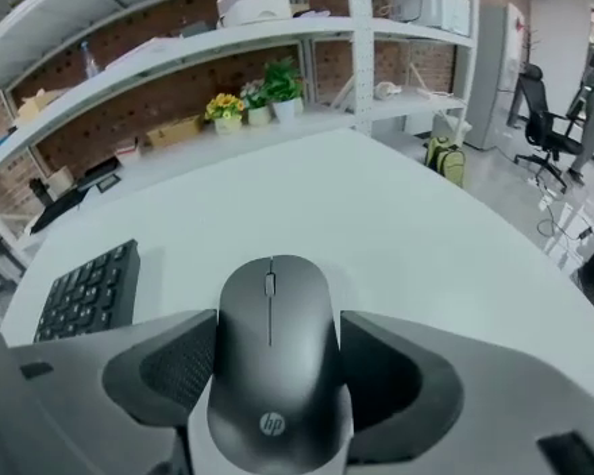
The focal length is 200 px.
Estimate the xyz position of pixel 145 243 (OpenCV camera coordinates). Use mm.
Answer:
(-163, 10, 188)

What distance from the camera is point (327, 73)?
3.986 ft

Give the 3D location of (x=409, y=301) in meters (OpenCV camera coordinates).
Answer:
(0.072, 0.042, 0.124)

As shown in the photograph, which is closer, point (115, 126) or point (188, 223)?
point (188, 223)

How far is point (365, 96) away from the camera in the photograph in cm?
79.5

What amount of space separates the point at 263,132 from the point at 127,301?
87.5 centimetres

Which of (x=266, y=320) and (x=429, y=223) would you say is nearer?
(x=266, y=320)

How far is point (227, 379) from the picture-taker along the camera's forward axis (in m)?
0.094

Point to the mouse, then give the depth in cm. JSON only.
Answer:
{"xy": [272, 370], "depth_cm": 9.5}

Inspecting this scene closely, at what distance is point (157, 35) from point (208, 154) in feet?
2.972

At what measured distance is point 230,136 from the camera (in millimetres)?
848

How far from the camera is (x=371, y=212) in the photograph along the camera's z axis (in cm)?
18.3

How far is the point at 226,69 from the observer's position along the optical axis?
971 millimetres

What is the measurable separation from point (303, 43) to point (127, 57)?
1050 millimetres

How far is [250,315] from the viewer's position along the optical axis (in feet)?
0.357

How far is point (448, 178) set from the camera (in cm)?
113.4

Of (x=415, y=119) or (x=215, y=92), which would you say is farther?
(x=415, y=119)

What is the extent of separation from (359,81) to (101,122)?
155.5 centimetres
